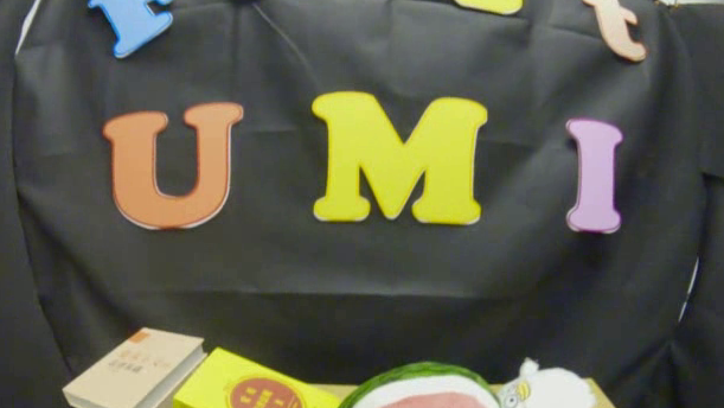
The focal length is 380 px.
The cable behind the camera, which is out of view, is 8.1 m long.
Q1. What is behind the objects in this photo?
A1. A large sheet of black cloth hangs behind the objects.

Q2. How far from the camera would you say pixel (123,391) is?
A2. Approx. 468 mm

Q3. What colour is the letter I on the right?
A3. Light purple

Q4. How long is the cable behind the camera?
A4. The cable behind the camera is 8.1 m long.

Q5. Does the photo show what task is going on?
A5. No clear task can be seen, as the objects are just sitting still and no gripper is in view.

